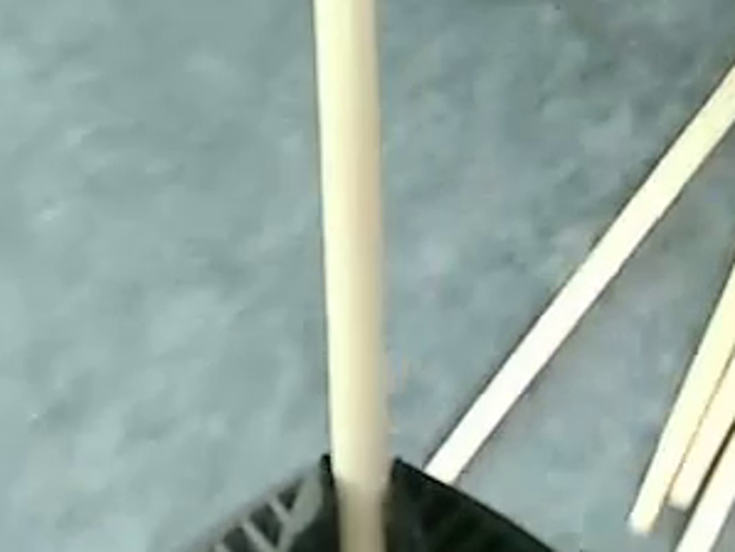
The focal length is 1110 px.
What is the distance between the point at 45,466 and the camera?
0.755 ft

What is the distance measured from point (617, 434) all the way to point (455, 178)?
0.184 feet

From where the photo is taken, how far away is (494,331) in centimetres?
20.4

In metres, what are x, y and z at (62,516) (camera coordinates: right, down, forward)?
(-0.062, 0.050, 0.232)

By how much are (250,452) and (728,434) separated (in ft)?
0.302

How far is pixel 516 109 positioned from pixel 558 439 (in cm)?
6.1

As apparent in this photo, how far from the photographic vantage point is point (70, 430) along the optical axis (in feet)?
0.746

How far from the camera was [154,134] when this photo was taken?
211 mm

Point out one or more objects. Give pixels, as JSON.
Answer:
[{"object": "single chopstick", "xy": [344, 134]}]

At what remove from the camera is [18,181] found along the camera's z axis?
219mm

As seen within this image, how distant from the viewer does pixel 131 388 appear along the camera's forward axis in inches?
8.76

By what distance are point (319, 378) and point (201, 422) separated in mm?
26

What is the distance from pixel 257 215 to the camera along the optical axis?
0.688ft

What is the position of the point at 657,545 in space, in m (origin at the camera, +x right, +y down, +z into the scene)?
(0.055, 0.051, 0.204)

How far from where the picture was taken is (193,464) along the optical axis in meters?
0.223
